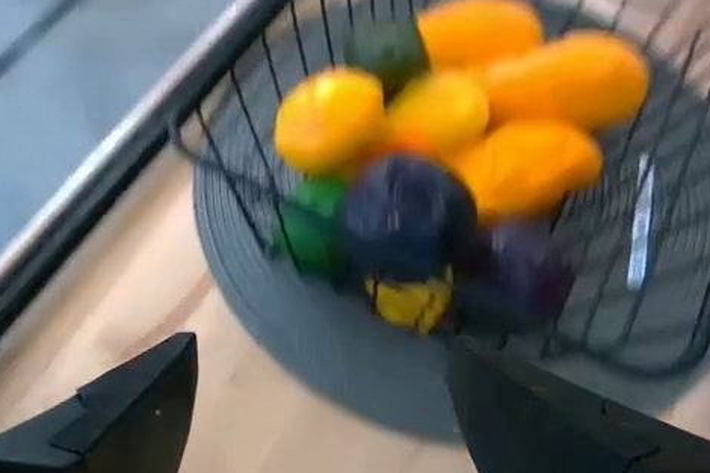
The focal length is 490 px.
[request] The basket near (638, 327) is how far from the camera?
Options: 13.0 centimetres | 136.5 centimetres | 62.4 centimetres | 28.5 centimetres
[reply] 28.5 centimetres
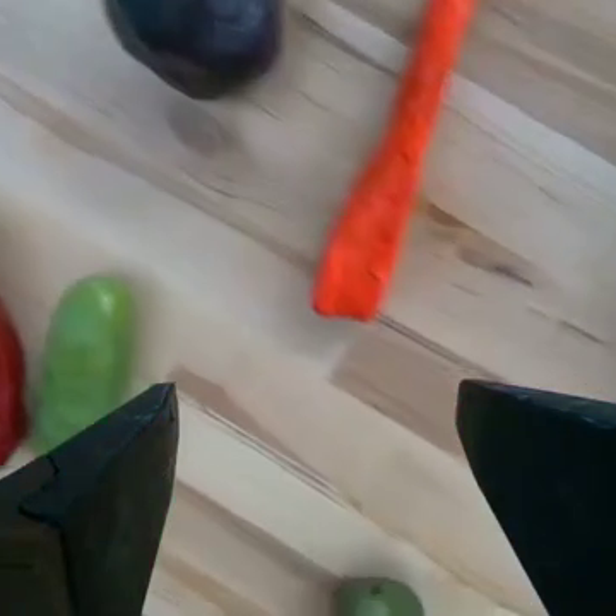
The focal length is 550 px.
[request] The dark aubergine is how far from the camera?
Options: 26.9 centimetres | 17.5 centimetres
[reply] 17.5 centimetres
